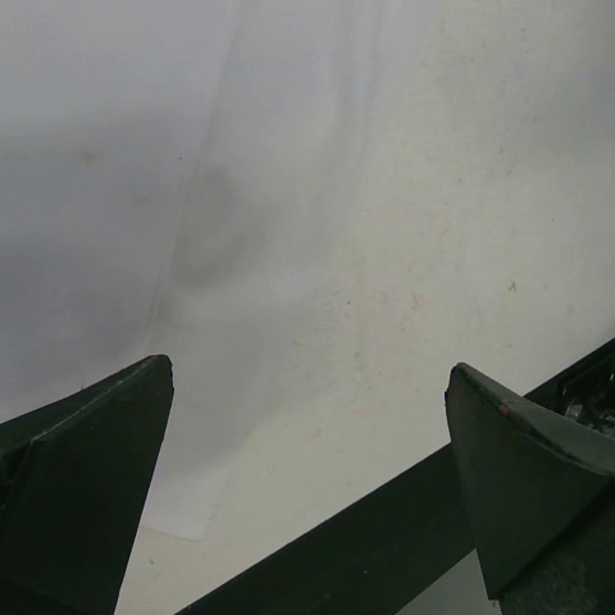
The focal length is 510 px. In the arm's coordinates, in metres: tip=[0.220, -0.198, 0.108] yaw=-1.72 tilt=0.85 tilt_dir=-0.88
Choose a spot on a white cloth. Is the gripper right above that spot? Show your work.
White cloth: at (140, 169)
Where the gripper would land: (186, 301)
Error right in the picture ≈ -0.016 m
Error up in the picture ≈ 0.056 m
Picture right, in the arm's axes = (cos(yaw), sin(yaw)) = (cos(-1.72), sin(-1.72)) = (-0.149, -0.989)
Picture up, in the arm's axes = (-sin(yaw), cos(yaw)) = (0.989, -0.149)
Move = error right * picture right + error up * picture up = -0.016 * (-0.149, -0.989) + 0.056 * (0.989, -0.149) = (0.058, 0.007) m
Target = tip + move = (0.220, -0.198) + (0.058, 0.007) = (0.278, -0.191) m
Distance to move = sqrt(0.058^2 + 0.007^2) = 0.058 m
Lined up (within 0.02 m)? 0.058 >= 0.02, so no
